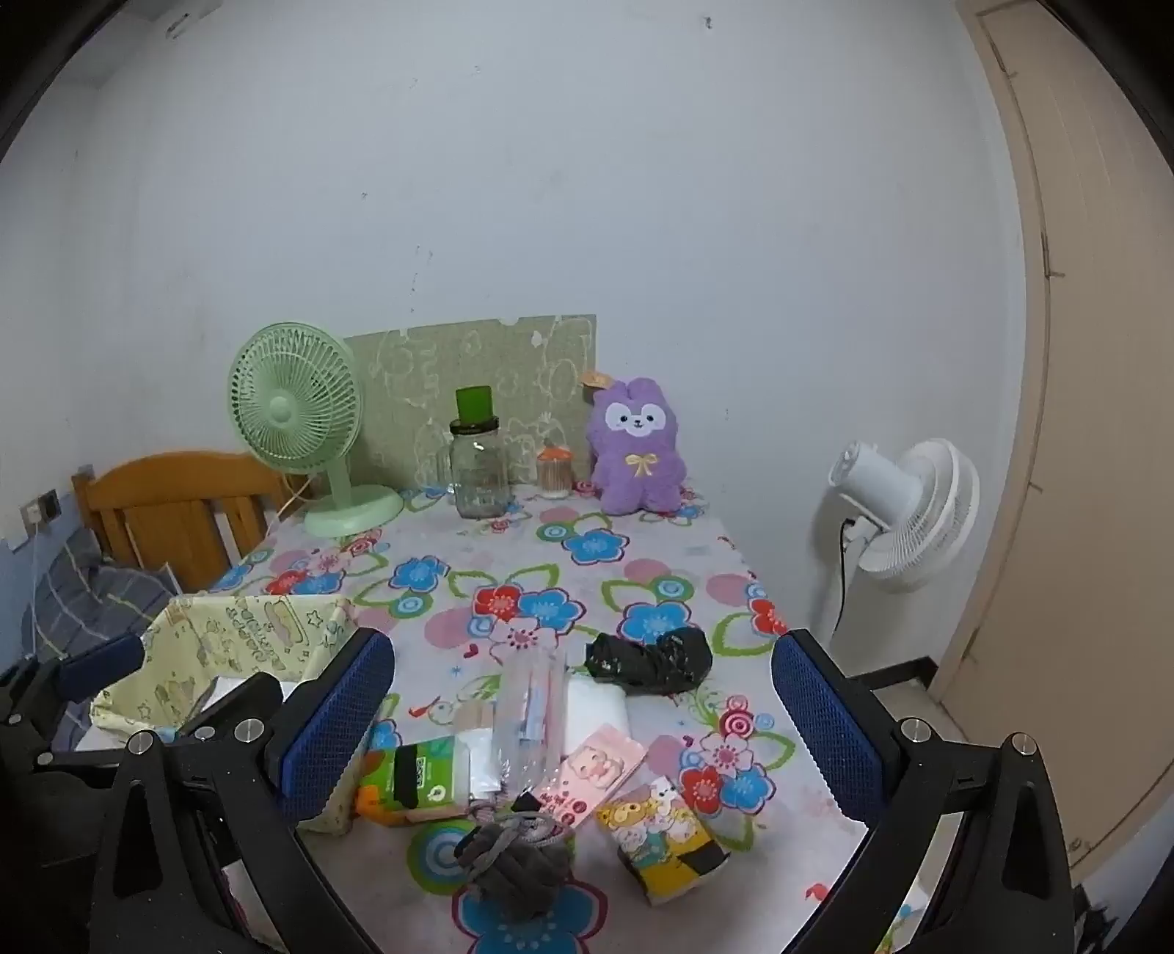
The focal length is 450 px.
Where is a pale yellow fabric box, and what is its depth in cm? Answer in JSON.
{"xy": [205, 637], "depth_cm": 29.1}
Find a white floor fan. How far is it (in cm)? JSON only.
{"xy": [919, 505], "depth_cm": 59.4}
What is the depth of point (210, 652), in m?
0.295
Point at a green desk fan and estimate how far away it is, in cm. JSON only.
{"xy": [295, 398], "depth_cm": 48.6}
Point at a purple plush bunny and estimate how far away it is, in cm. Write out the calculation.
Pixel: (637, 472)
Opposite edges: (595, 451), (675, 443)
Span in the image = √((675 - 595)² + (451 - 443)²) = 80 px
Physical span ≈ 11.9 cm
Depth = focal length × physical span / span in the image = 450 × 11.9 / 80 = 66.9 cm
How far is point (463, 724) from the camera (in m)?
0.293
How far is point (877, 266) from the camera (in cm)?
63.9
